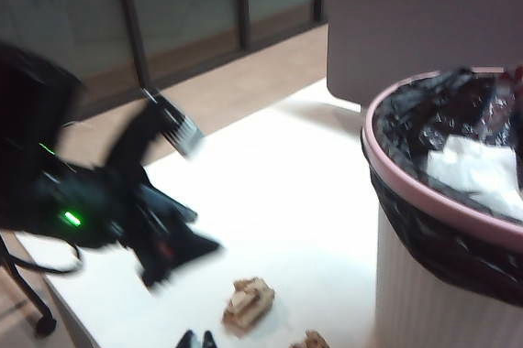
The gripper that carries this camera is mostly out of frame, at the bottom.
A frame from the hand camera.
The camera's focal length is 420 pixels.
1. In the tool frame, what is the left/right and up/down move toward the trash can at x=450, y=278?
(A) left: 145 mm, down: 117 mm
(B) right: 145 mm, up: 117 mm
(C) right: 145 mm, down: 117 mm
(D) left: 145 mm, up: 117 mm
C
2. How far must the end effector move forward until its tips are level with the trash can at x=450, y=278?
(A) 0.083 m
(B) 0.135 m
B
